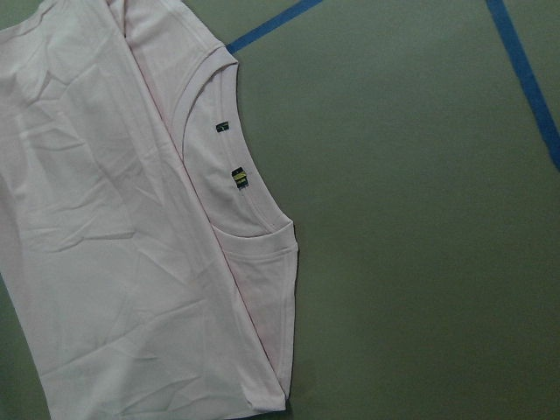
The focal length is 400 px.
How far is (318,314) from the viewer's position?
34.2 centimetres

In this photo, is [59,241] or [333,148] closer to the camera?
[333,148]

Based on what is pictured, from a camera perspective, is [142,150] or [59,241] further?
[59,241]

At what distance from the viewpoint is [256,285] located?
363mm

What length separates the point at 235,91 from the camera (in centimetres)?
36.9

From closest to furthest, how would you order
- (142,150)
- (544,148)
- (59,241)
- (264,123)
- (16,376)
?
(544,148), (264,123), (142,150), (59,241), (16,376)

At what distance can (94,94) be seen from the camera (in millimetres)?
436

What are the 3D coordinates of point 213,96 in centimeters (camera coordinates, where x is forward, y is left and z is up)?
(37.6, 6.3, 10.4)

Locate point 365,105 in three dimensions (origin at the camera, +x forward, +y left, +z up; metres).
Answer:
(0.324, -0.067, 0.083)

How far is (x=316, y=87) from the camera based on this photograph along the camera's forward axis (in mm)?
339

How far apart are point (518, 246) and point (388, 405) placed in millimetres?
157

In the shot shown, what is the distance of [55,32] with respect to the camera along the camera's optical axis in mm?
459

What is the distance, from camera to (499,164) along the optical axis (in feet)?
0.941

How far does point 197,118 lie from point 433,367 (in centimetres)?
29.4

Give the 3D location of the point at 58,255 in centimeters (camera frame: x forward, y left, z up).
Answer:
(45.8, 25.3, -5.4)

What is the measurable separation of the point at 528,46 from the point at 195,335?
362 millimetres

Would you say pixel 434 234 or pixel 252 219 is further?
pixel 252 219

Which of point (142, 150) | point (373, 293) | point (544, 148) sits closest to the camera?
point (544, 148)

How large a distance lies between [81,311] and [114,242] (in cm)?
9.0

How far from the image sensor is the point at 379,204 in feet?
1.053

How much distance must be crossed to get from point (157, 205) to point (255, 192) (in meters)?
0.108

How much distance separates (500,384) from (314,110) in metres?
0.250

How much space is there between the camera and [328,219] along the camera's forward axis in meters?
0.337
